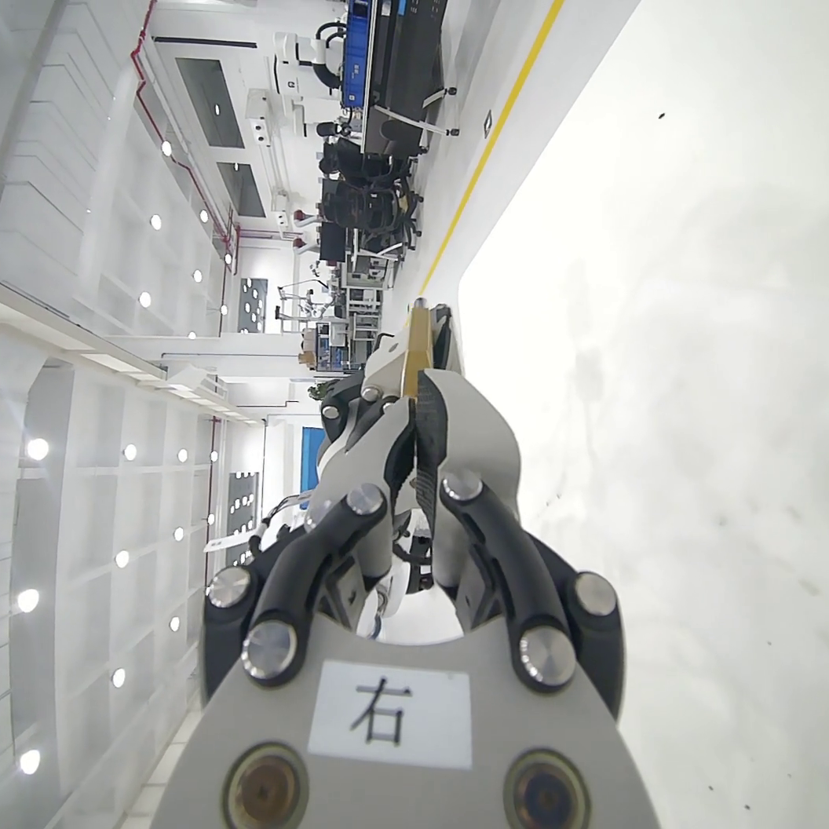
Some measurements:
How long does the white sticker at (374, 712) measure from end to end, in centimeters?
I'd put the white sticker at (374, 712) at 2.2 centimeters.

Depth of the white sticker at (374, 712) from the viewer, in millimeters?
It's 50 millimeters away.

